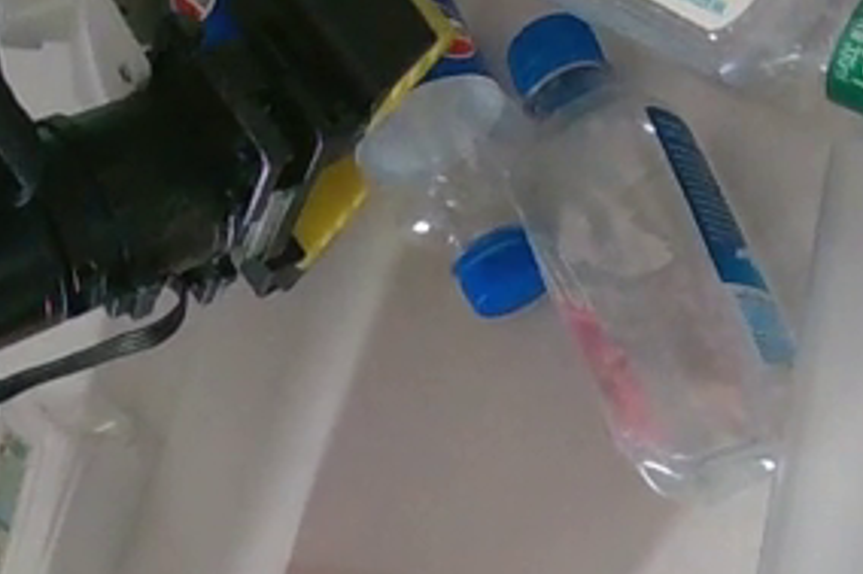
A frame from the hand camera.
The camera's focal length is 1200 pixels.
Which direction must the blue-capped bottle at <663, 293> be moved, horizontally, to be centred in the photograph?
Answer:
left
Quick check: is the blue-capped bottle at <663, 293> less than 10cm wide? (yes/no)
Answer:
Yes
